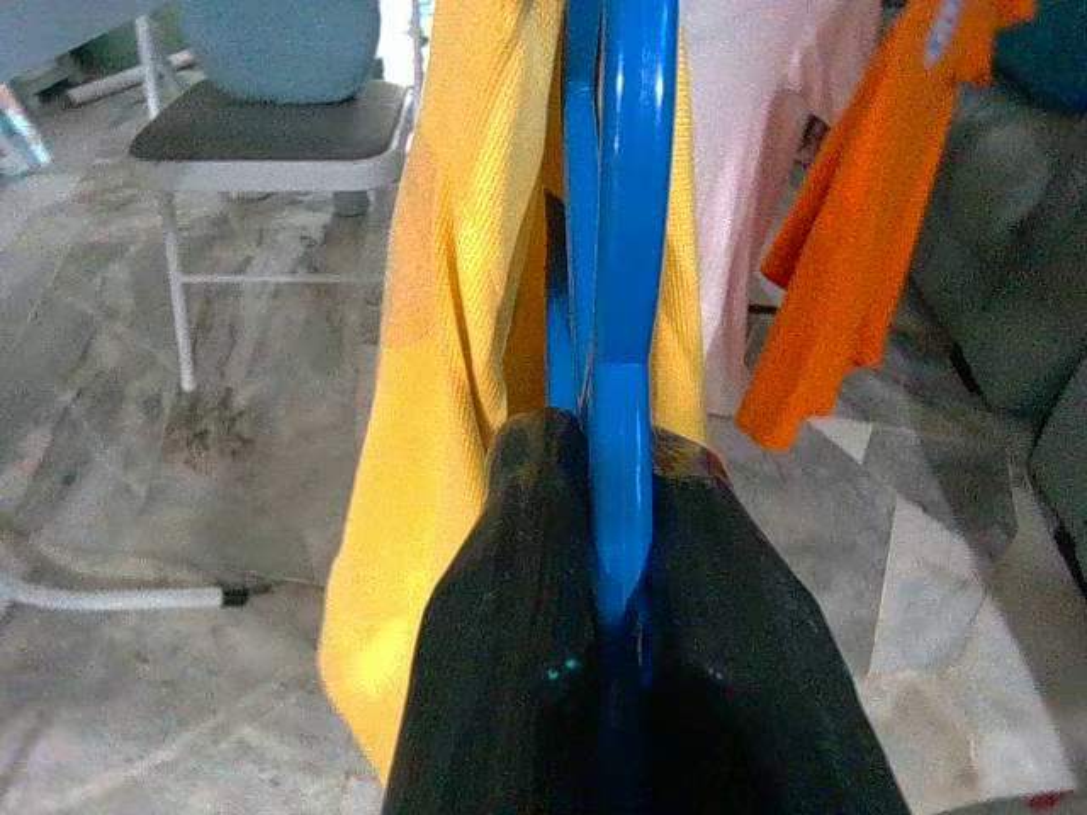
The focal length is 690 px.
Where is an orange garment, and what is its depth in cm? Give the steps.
Pixel: (851, 221)
Edge pixels: (805, 181), (918, 232)
Size in the image = √((918 - 805)² + (232 - 181)²) = 124 px
Actual size ≈ 14.6 cm
Distance from the camera = focal length × actual size / size in the image = 690 × 14.6 / 124 = 81.2 cm
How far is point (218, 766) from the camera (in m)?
0.761
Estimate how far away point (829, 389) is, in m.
0.910
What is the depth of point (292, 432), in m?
1.101
